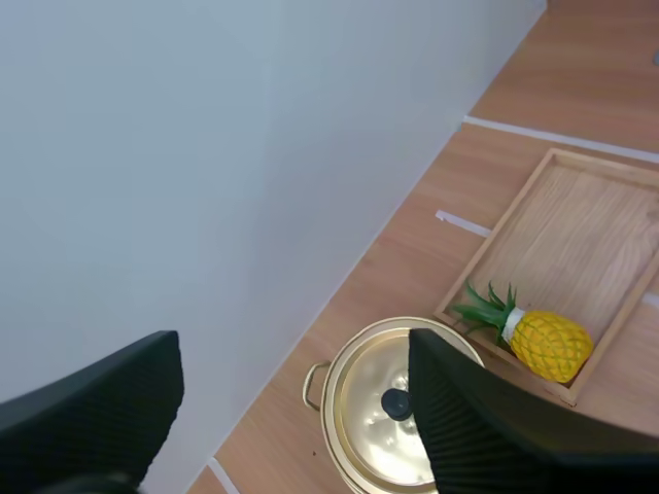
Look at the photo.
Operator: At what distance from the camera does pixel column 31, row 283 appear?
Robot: I'd say 28.6 cm.
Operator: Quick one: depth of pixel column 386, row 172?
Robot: About 53.8 cm from the camera.
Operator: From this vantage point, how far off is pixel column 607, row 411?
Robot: Pixel column 607, row 411 sits about 35.9 cm away.
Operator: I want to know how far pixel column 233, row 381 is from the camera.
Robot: Pixel column 233, row 381 sits about 49.7 cm away.
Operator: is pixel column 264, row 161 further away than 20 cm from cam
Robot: Yes.
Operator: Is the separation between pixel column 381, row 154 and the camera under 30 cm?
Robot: No.
